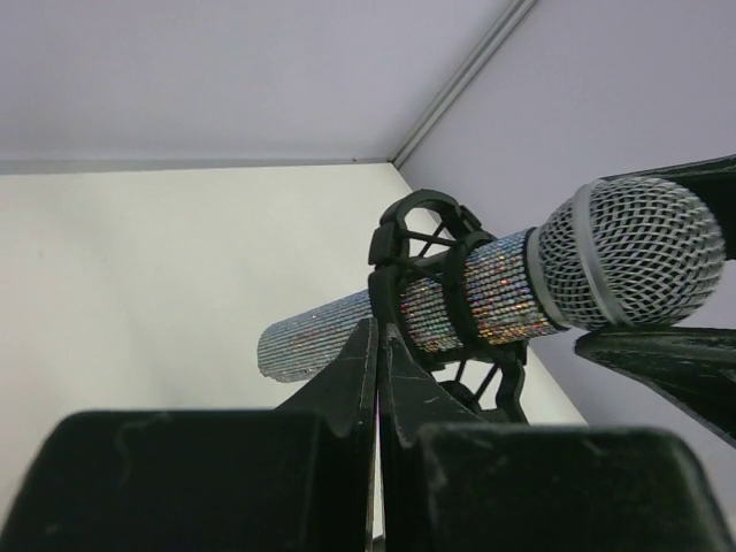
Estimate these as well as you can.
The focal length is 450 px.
the mic located at <629, 253> along-axis offset from the jaw tips ... 0.007 metres
the mic located at <629, 253> horizontal offset from tool tip ... right 0.072 metres
